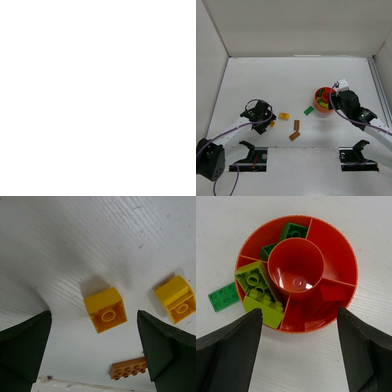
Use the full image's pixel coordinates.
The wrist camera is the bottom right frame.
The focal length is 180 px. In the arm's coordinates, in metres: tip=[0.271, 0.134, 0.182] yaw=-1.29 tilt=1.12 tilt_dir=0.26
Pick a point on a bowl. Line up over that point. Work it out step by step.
Bowl: pixel (335, 244)
Going straight down, the gripper lands at: (300, 320)
Error right in the picture ≈ 0.049 m
Error up in the picture ≈ 0.100 m
Picture right, in the arm's axes = (cos(yaw), sin(yaw)) = (cos(-1.29), sin(-1.29)) = (0.277, -0.961)
Picture up, in the arm's axes = (-sin(yaw), cos(yaw)) = (0.961, 0.277)
Move = error right · picture right + error up · picture up = 0.049 · (0.277, -0.961) + 0.100 · (0.961, 0.277) = (0.110, -0.019) m
Target = tip + move = (0.271, 0.134) + (0.110, -0.019) = (0.381, 0.115) m
Distance to move = √(0.110² + (-0.019)²) = 0.112 m
Lined up before moving (within 0.02 m)? 0.112 ≥ 0.02, so no
